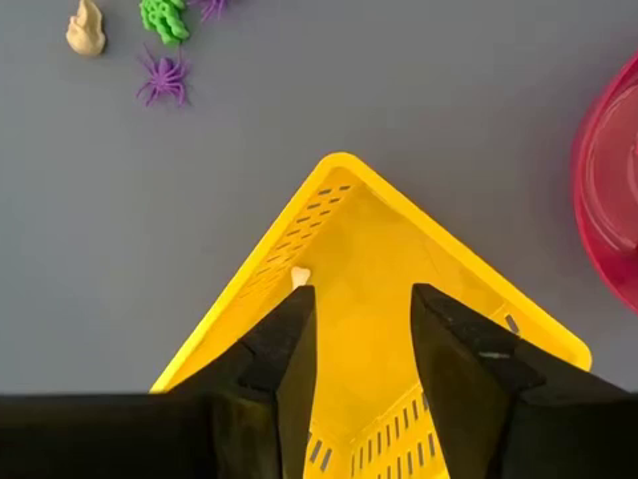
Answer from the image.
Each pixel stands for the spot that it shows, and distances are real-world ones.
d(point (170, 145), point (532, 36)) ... 0.170 meters
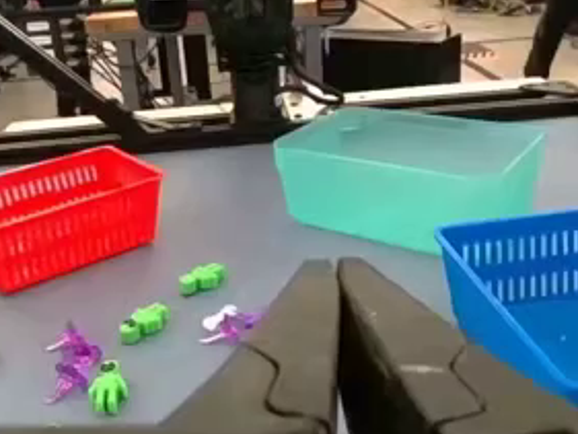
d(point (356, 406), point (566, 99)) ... 0.775 meters
